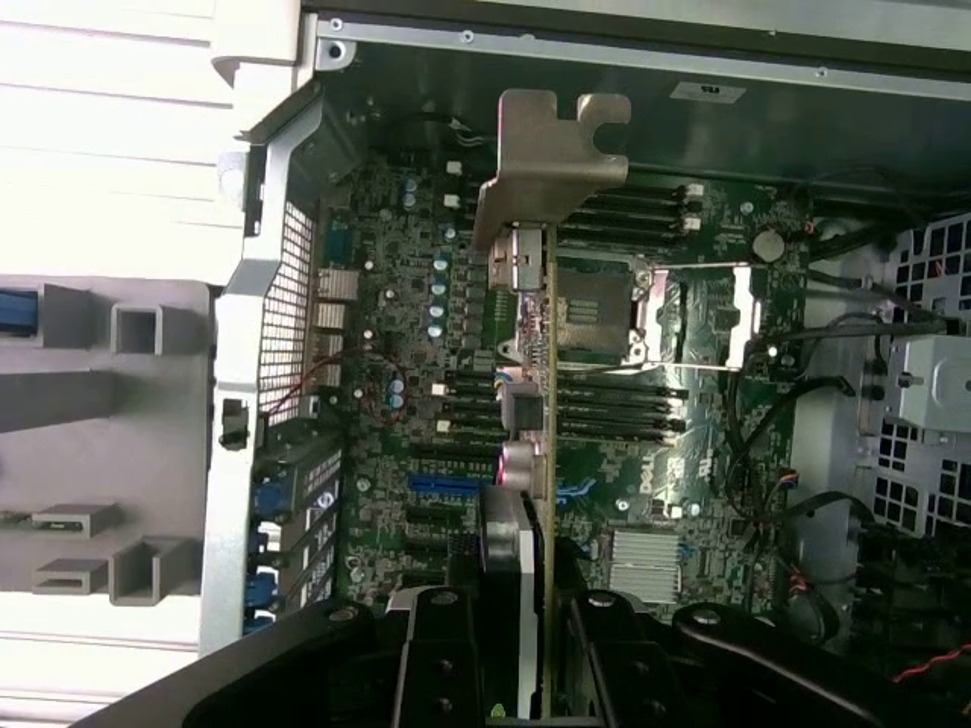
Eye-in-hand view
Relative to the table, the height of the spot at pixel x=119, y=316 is 0.043 m.
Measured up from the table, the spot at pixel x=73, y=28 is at 0.000 m.
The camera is 0.393 m above the table.
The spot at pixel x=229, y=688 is 0.313 m above the table.
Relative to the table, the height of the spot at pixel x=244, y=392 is 0.165 m.
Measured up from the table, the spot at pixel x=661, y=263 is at 0.018 m.
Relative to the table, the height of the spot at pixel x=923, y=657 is 0.080 m.
